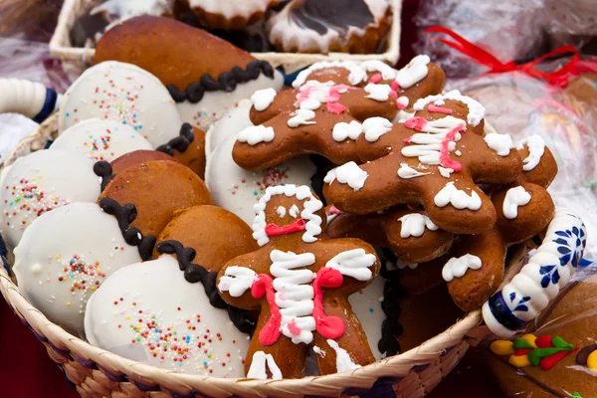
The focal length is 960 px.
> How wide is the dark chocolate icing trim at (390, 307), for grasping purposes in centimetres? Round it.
1
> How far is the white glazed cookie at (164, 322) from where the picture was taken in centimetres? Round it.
47
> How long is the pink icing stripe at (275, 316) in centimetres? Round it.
3
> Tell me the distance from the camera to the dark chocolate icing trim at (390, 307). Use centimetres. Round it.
50
